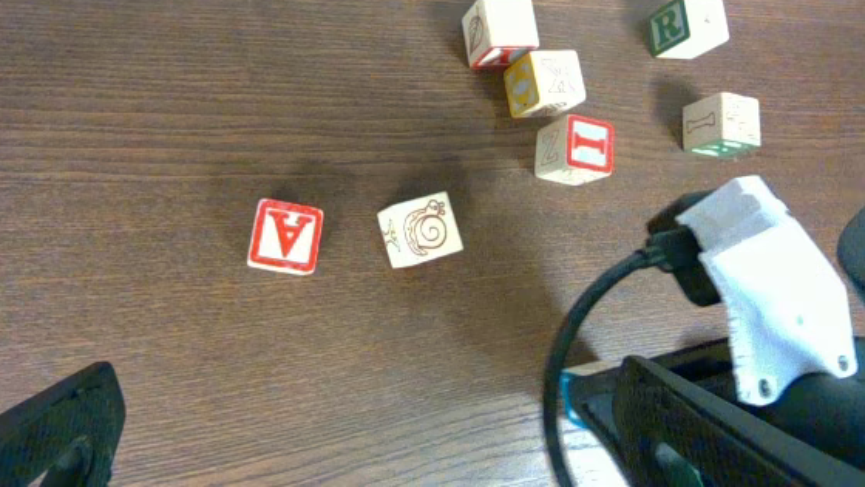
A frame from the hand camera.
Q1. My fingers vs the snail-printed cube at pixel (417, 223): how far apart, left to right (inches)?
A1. 0.9 right

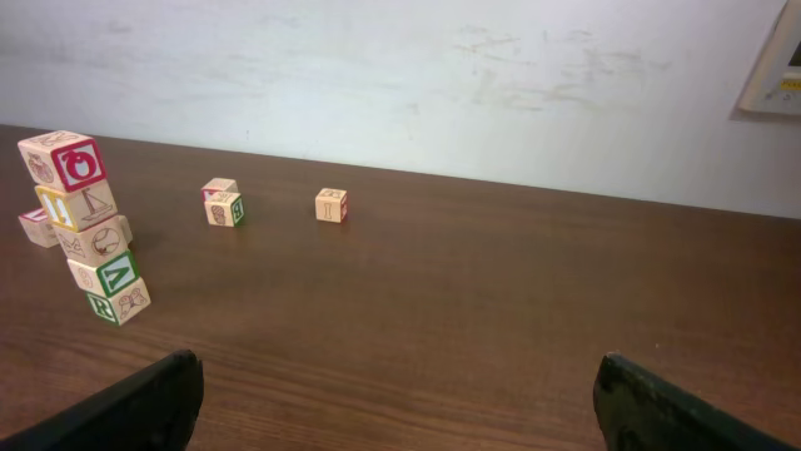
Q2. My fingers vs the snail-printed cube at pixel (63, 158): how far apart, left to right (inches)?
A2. 8.5 left

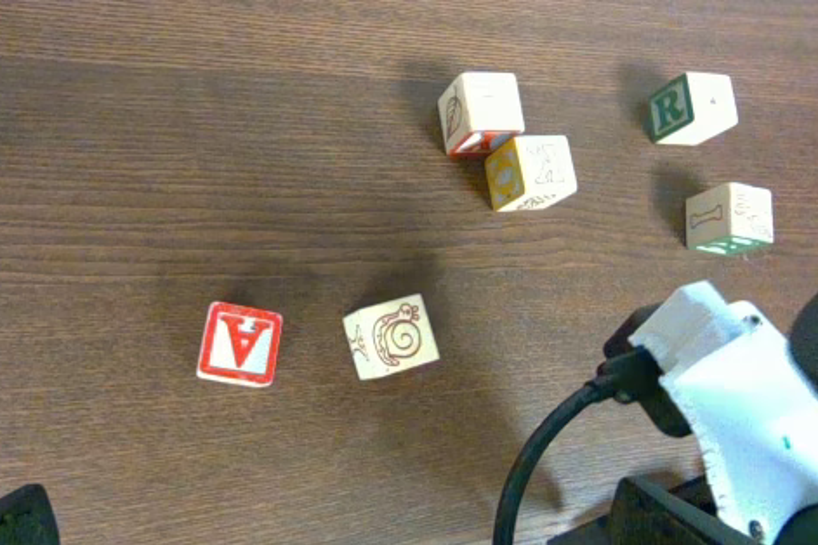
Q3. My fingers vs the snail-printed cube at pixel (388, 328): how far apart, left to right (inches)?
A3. 0.9 right

